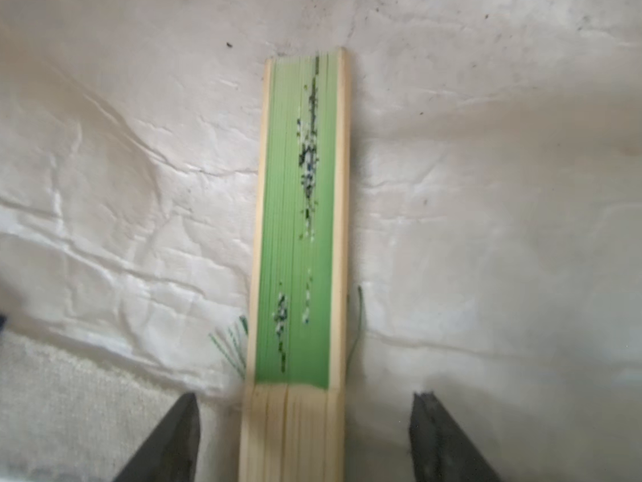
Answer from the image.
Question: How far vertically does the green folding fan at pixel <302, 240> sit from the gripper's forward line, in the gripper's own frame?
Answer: 2.6 cm up.

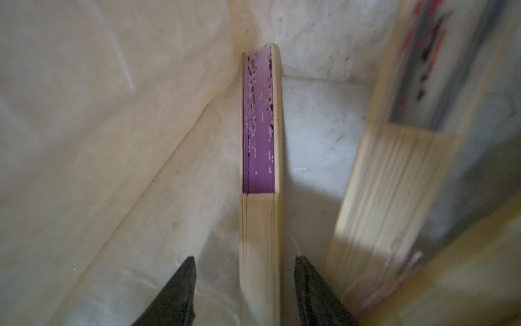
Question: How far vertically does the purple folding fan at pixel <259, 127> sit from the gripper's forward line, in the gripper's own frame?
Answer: 5.1 cm up.

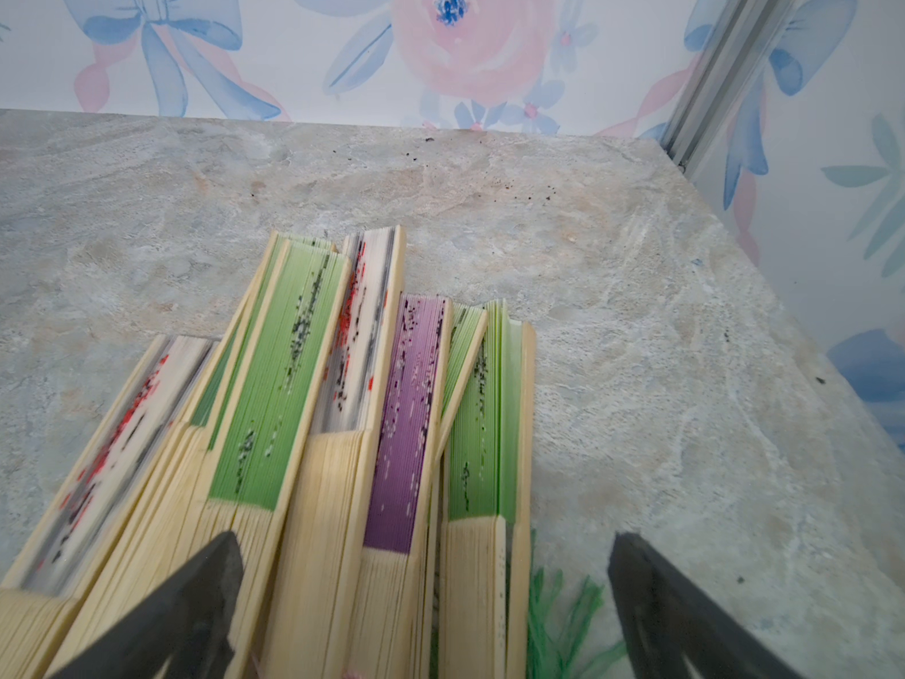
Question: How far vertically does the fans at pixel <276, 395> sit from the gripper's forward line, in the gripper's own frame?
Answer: 0.1 cm up.

